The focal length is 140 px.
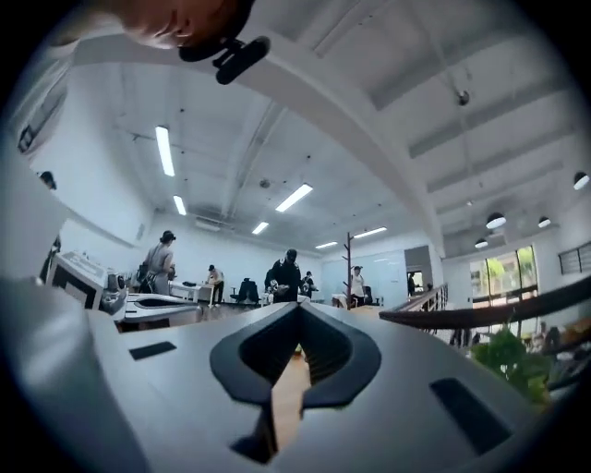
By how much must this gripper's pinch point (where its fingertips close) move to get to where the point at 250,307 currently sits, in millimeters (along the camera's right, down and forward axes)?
(-1813, 2637, 4637)

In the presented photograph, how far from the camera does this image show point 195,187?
3409 millimetres

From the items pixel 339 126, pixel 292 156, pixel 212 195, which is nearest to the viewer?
pixel 339 126

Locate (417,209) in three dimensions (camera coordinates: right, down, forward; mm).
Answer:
(1662, -369, 1592)

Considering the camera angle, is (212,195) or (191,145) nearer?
(191,145)

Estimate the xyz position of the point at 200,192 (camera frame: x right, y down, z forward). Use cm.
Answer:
(-297.9, -130.2, 361.6)

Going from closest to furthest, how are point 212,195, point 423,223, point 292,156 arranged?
point 423,223 < point 292,156 < point 212,195

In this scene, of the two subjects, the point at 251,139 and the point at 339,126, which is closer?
the point at 339,126

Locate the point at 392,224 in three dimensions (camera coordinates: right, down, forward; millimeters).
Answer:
(3498, -431, 4632)

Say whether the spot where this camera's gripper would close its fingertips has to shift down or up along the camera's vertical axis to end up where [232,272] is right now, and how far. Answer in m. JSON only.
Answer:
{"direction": "down", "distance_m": 1.358}

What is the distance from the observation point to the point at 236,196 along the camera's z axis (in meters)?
3.830

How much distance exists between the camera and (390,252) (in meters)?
4.561

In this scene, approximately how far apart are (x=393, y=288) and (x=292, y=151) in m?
5.194

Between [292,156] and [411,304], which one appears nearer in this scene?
[411,304]

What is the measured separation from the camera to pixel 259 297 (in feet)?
16.849

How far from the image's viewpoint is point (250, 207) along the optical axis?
15.253ft

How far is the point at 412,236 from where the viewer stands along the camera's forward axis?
4.034 m

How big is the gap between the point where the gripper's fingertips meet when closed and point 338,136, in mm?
1109

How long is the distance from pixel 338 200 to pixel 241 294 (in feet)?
15.611

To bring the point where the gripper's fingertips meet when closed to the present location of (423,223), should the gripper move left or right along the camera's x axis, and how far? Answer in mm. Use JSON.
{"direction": "right", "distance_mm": 2152}

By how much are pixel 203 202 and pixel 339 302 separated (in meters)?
6.126

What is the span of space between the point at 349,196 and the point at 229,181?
10.975ft

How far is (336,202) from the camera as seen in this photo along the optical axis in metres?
4.257

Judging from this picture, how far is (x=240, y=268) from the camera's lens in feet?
17.018

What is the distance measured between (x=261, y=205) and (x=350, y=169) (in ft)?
9.750

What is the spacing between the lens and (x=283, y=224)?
5857 mm

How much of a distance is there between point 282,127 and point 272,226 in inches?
173.57
